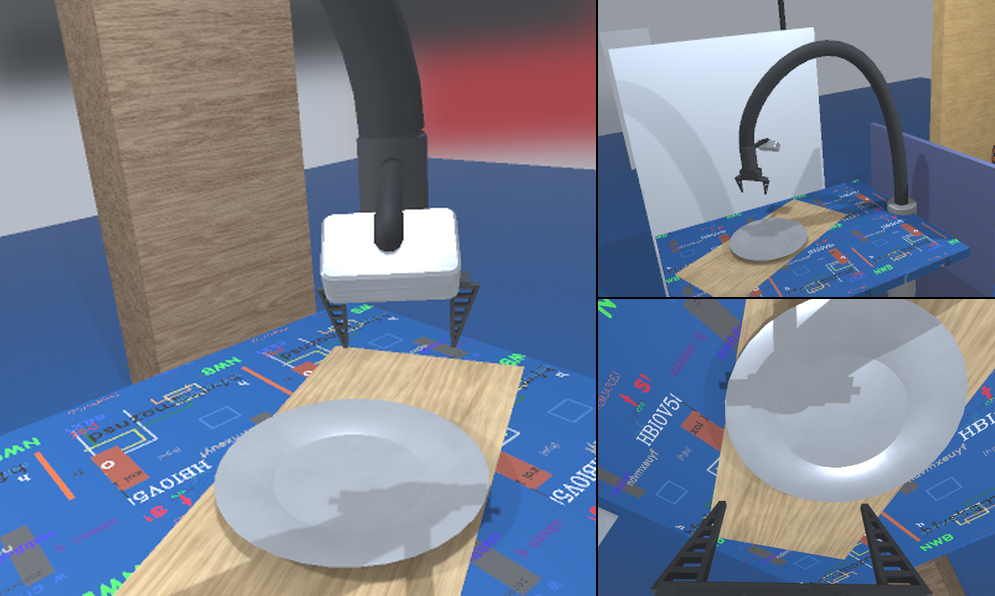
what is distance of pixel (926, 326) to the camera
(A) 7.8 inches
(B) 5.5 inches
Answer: A
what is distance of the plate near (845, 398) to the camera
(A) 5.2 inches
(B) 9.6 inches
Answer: B
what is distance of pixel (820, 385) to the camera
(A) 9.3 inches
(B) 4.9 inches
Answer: A
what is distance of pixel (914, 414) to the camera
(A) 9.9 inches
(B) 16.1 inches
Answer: A
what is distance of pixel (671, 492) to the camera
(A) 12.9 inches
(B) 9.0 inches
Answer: A
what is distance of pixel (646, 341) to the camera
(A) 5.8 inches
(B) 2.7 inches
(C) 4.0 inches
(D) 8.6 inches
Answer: D
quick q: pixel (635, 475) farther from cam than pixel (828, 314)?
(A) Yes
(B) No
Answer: A
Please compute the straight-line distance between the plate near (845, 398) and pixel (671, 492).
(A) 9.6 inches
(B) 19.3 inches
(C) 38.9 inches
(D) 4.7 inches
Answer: A
